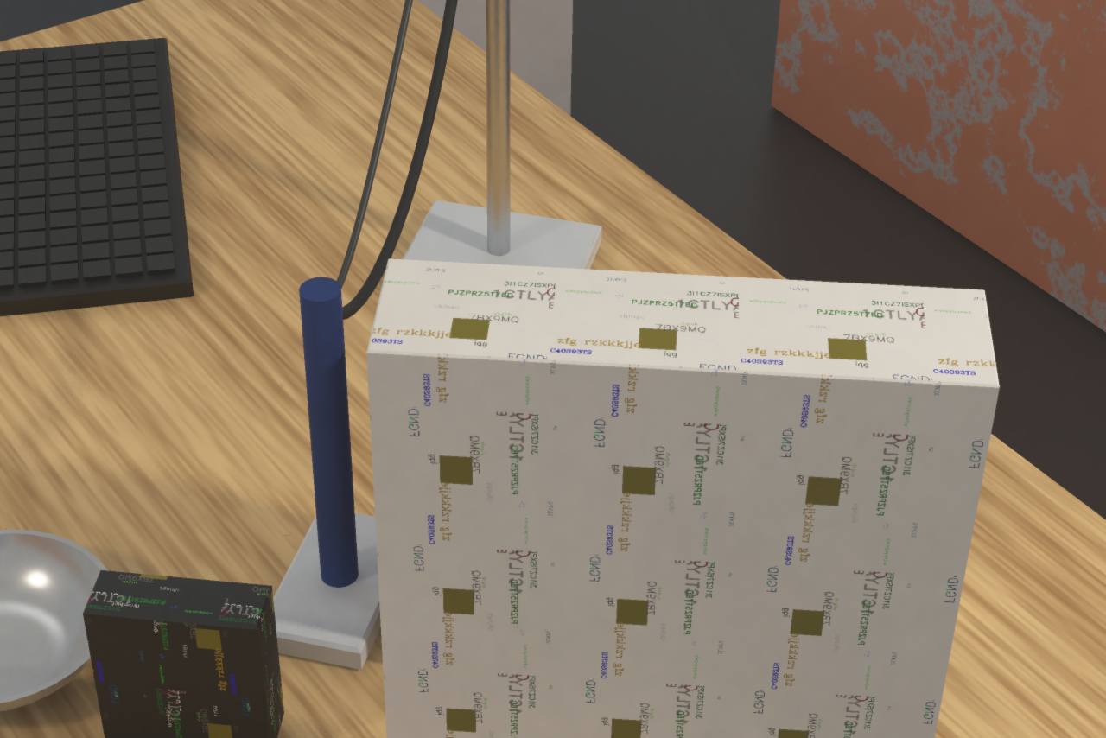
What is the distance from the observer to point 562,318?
2.428 feet

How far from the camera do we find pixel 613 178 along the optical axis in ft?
4.513

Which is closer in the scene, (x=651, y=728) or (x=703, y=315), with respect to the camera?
(x=703, y=315)

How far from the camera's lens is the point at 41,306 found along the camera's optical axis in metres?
1.247

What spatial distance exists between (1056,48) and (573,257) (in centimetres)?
116.7

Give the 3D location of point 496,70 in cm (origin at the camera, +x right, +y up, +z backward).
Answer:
(-3.2, 17.1, -119.8)

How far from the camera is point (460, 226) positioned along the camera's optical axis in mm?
1302

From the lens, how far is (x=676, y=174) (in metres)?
2.620

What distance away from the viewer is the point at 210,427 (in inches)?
46.05

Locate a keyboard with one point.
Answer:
(90,179)

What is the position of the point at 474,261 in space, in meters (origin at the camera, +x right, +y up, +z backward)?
(-0.048, 0.065, -1.273)

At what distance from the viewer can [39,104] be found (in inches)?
55.49

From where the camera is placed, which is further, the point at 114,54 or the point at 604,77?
the point at 604,77

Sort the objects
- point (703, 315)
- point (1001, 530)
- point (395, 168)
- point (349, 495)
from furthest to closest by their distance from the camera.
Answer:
point (395, 168) > point (1001, 530) > point (349, 495) > point (703, 315)

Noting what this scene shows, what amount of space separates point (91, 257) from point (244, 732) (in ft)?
1.325

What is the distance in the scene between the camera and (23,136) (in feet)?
4.511

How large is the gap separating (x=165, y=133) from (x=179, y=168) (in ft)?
0.143

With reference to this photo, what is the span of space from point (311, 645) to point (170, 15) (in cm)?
67.1
